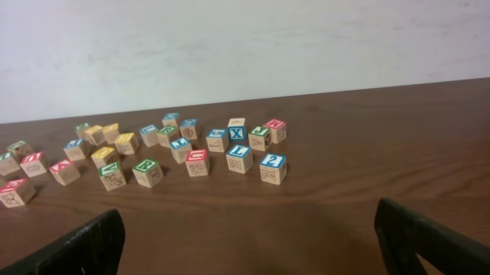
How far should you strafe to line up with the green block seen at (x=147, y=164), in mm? 148 millimetres to the left, more or less.
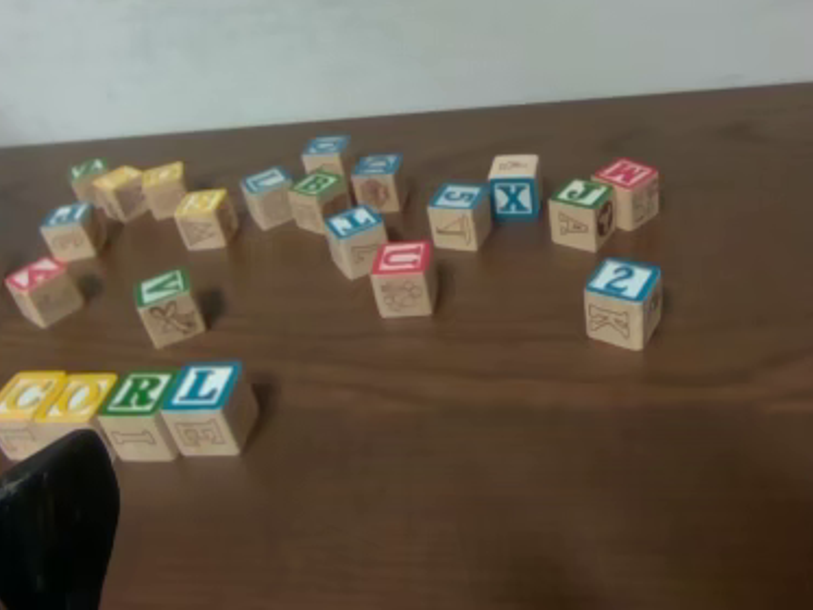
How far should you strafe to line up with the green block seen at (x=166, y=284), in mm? 162 millimetres to the left, more or less.
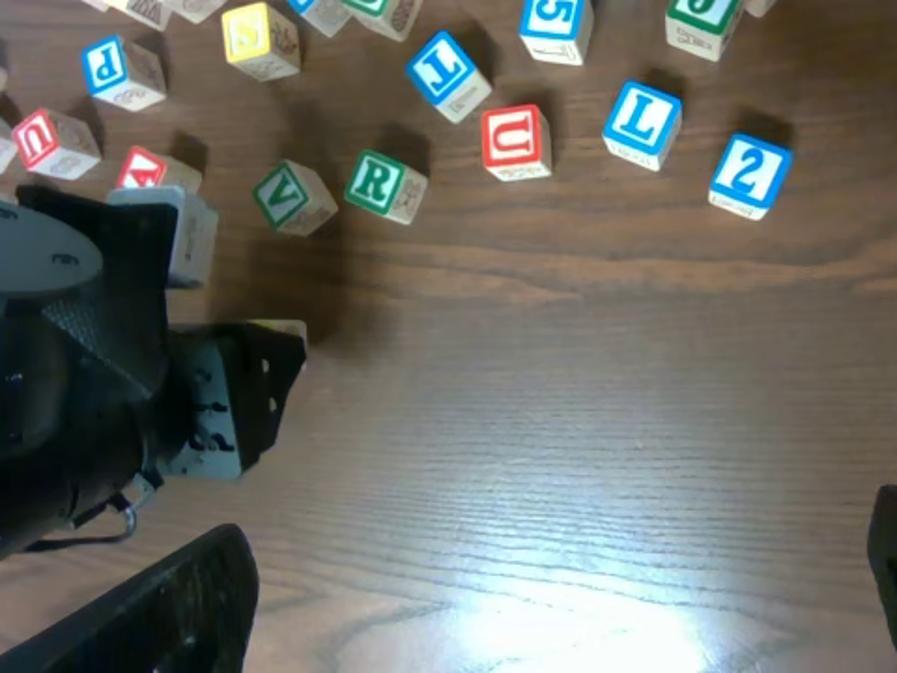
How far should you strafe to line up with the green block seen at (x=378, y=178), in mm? 89 millimetres to the left, more or less.
